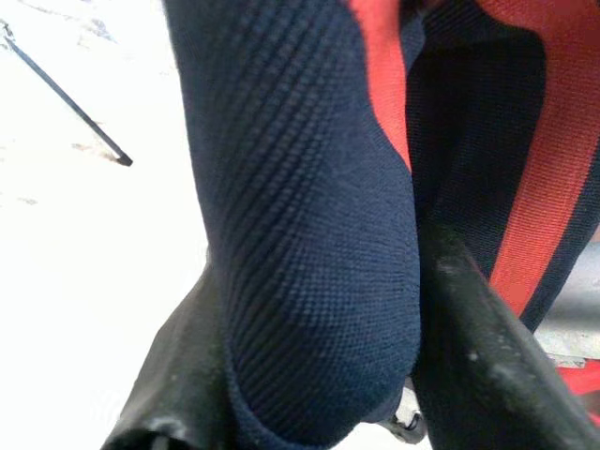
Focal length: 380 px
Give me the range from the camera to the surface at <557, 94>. 3.0 inches
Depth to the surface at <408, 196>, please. 2.5 inches
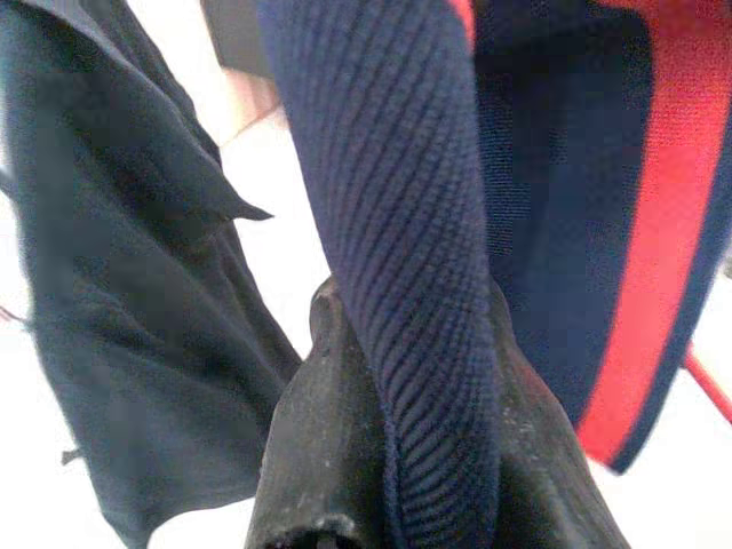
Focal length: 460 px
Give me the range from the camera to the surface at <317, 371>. 2.5 inches
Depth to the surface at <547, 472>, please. 2.1 inches
